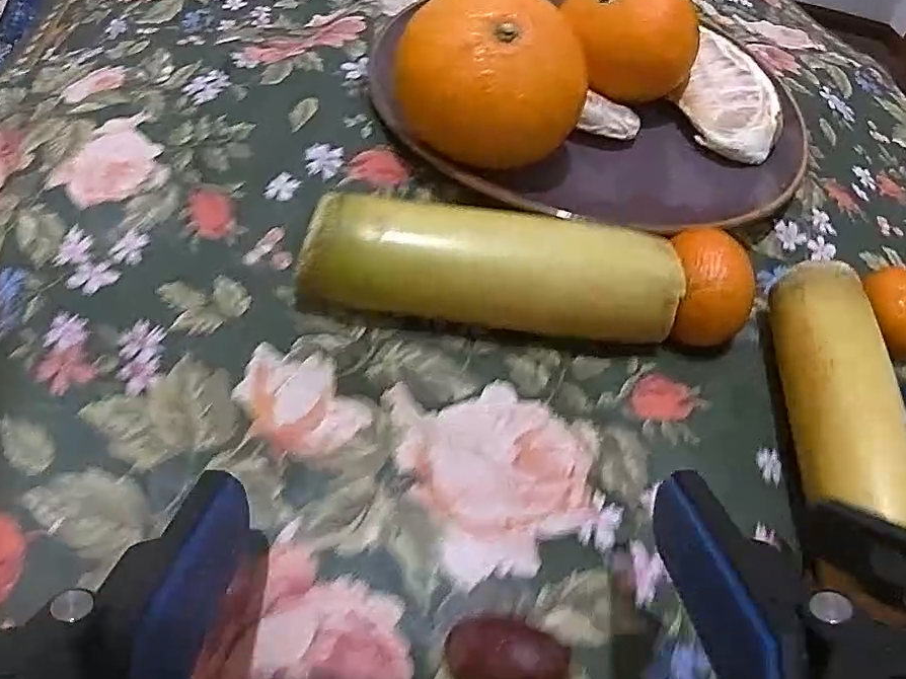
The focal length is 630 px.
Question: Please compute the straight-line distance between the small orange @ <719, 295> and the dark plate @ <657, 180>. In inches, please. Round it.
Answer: 3 inches

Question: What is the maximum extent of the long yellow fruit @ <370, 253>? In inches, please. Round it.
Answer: 4 inches

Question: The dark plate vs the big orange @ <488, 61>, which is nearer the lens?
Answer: the big orange

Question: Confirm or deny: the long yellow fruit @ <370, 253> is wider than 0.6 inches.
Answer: yes

